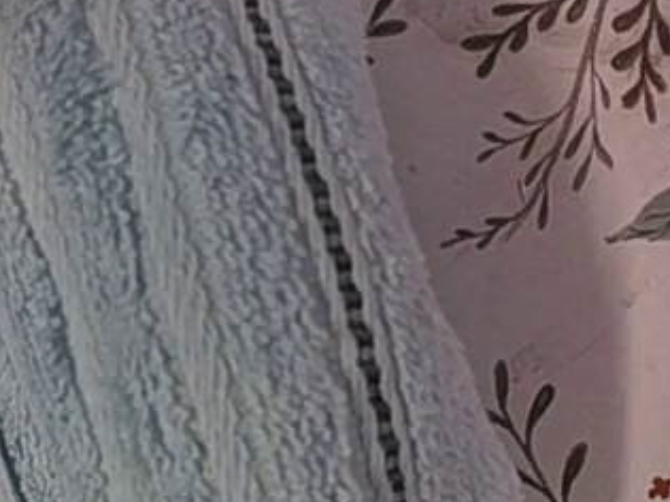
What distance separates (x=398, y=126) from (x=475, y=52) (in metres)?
0.019

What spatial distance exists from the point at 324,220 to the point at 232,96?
1.5 centimetres

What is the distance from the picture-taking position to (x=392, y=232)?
73mm

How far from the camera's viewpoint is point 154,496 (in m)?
0.067

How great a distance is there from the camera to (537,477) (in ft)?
0.360

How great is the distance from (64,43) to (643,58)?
3.64 inches

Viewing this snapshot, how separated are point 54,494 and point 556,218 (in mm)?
85

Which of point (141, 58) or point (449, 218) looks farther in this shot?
point (449, 218)

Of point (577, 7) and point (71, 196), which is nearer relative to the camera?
point (71, 196)

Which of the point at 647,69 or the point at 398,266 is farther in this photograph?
the point at 647,69

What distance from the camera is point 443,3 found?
12.5 cm

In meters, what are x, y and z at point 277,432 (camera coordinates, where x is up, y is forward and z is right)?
(-0.017, 0.064, -0.005)

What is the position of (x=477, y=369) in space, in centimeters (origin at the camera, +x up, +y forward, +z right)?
(-1.9, 11.5, 2.3)

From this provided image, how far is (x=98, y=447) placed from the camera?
0.071 meters

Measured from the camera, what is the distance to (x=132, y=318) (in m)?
0.068

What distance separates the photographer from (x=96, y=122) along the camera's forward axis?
0.070m

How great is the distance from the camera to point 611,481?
0.349ft

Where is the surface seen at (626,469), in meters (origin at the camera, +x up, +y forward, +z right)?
(-0.034, 0.106, 0.047)

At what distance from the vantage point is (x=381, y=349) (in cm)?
6.8

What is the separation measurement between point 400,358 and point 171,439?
2.3 cm

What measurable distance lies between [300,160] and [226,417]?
0.082ft
